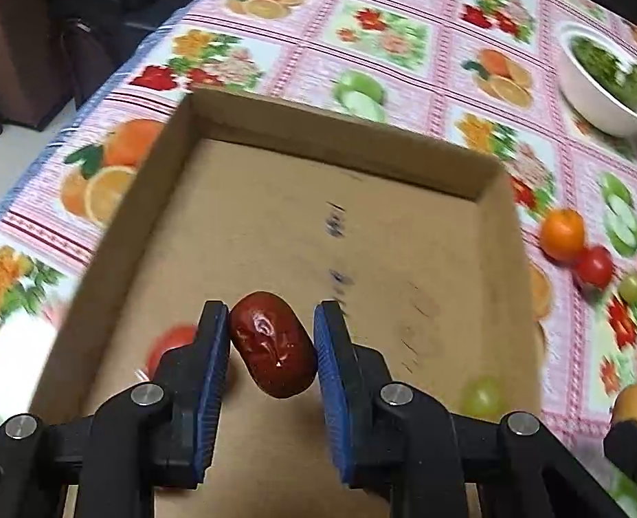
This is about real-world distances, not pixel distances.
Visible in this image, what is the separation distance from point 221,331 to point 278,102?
6.55 inches

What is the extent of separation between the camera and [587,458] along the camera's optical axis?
19.3 centimetres

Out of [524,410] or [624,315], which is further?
[624,315]

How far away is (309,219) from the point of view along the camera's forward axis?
0.238m

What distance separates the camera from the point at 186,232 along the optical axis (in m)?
0.221

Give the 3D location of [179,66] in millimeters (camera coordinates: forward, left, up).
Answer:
(293, 107, 149)

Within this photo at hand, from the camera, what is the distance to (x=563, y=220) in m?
0.244

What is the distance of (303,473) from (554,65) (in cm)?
45.7

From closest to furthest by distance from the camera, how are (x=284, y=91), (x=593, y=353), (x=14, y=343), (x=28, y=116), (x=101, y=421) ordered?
(x=101, y=421), (x=14, y=343), (x=593, y=353), (x=284, y=91), (x=28, y=116)

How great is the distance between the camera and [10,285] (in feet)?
0.604

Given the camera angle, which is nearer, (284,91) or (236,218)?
(236,218)

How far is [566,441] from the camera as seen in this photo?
198 millimetres

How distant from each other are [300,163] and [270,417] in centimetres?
15.2

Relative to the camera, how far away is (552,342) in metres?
0.229

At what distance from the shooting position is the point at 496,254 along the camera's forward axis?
9.24 inches

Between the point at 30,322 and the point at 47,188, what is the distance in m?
0.088

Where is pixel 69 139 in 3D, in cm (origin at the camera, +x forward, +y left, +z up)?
(24.4, 16.9, 7.8)

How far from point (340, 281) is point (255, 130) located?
0.106 meters

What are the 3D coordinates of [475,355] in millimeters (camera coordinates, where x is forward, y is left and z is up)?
(214, -85, -53)

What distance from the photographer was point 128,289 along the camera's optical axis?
198 millimetres

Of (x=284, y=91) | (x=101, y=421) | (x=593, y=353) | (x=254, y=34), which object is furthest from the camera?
(x=254, y=34)

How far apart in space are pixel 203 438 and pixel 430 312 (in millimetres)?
166

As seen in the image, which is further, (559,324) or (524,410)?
(559,324)
